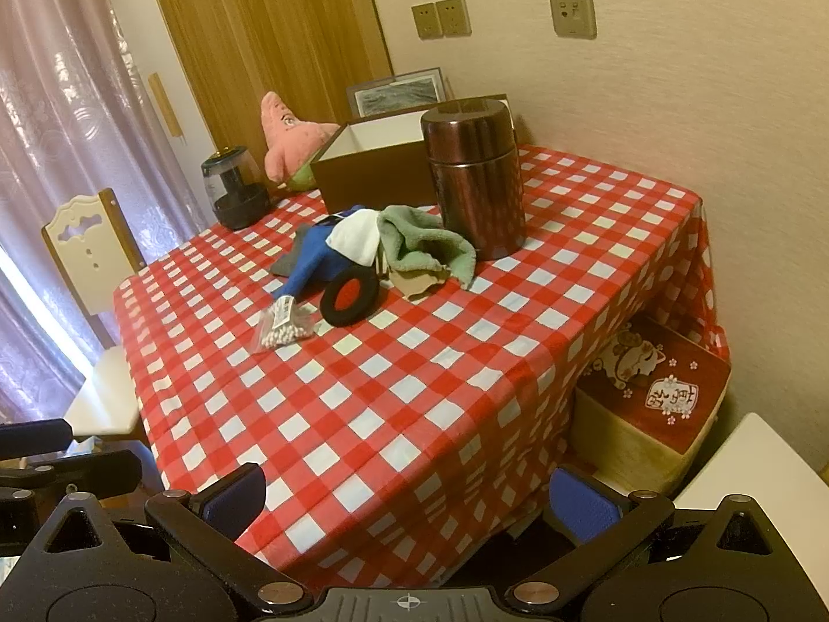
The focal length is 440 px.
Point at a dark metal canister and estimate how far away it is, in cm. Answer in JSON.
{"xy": [476, 185], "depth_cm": 47.3}
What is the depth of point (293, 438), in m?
0.42
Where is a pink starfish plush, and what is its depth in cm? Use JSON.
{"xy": [287, 141], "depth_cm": 79.4}
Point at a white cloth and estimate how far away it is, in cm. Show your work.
Position in the image: (357, 237)
Edges: (346, 256), (373, 209)
Span in pixels = √((373 - 346)² + (256 - 209)²) = 54 px
Real span ≈ 7.4 cm
Depth = focal length · real span / span in pixels = 440 · 7.4 / 54 = 60.3 cm
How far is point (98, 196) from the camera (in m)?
0.93
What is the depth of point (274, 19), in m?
0.71
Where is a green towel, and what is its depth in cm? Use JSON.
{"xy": [421, 240], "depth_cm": 52.2}
